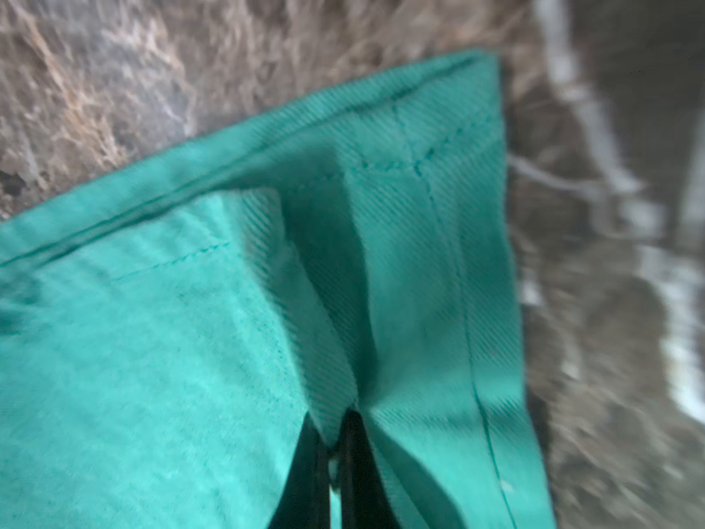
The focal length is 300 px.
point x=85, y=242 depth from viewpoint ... 9.0 cm.
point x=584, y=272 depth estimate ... 8.8 cm.
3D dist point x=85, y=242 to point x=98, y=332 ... 3.1 cm.
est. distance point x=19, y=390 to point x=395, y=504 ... 15.1 cm.
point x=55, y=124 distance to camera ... 8.1 cm.
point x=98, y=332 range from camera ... 10.0 cm.
